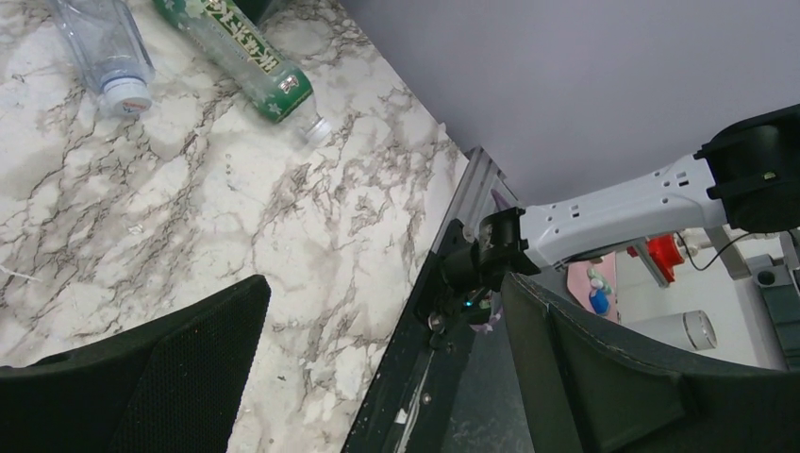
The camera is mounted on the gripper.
Operator: 60 cm forward along the gripper axis — would that still leave it short of the green-labelled bottle at pixel (247, 54)? Return a boolean.
Robot: false
Operator: left shift needed to align gripper with the green-labelled bottle at pixel (247, 54)? Return a boolean.
Robot: true
